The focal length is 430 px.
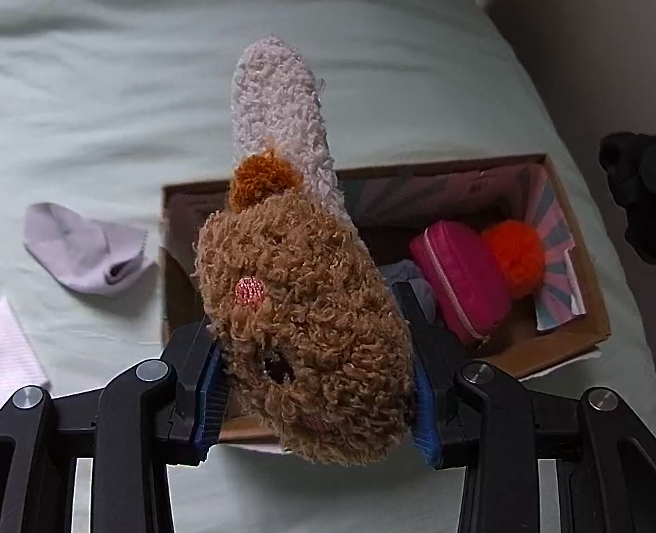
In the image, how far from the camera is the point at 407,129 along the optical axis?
43.0cm

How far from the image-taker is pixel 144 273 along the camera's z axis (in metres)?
0.358

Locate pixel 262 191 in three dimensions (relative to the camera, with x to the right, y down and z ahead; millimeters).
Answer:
(-15, -17, 96)

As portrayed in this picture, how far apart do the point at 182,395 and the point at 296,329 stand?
2.6 cm

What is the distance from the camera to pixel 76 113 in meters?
0.391

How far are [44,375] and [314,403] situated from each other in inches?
13.82

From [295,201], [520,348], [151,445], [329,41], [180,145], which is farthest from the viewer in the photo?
[329,41]

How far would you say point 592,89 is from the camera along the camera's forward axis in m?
0.538

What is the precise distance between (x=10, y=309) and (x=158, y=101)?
0.266 m

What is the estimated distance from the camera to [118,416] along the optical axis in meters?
0.066

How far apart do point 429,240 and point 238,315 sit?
267 mm

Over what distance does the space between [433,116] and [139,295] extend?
0.352m

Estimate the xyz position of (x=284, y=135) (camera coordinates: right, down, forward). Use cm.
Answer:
(-1.1, -3.3, 10.4)

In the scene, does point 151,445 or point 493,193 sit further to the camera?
point 493,193

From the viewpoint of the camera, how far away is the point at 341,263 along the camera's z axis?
85 mm

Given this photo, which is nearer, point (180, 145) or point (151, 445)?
point (151, 445)

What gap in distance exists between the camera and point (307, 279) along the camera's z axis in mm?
82

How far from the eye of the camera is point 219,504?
30.8 cm

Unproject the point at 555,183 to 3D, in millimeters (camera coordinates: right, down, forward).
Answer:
(190, -61, 315)

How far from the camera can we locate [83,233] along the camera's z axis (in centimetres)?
35.3

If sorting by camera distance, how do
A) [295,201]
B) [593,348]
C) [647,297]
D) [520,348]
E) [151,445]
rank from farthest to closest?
[647,297] > [520,348] > [593,348] > [295,201] > [151,445]

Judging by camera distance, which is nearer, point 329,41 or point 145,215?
point 145,215

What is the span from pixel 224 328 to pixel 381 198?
267 millimetres
